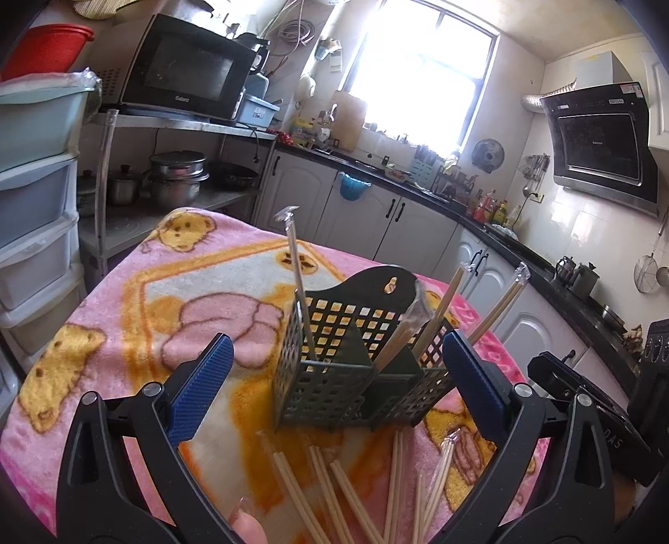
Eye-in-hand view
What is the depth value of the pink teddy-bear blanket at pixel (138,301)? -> 0.3 m
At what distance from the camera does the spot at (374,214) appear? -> 1.5 m
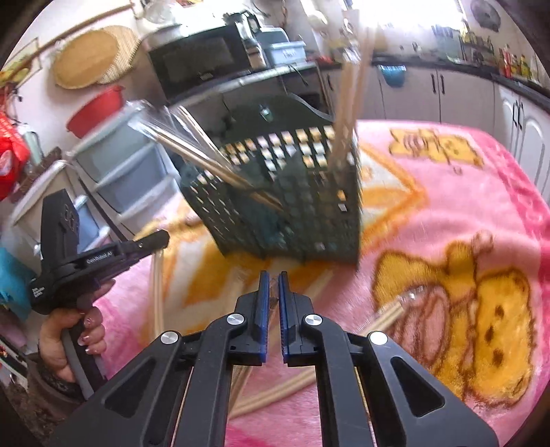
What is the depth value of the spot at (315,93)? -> 1.3 m
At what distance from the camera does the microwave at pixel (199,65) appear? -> 0.6 m
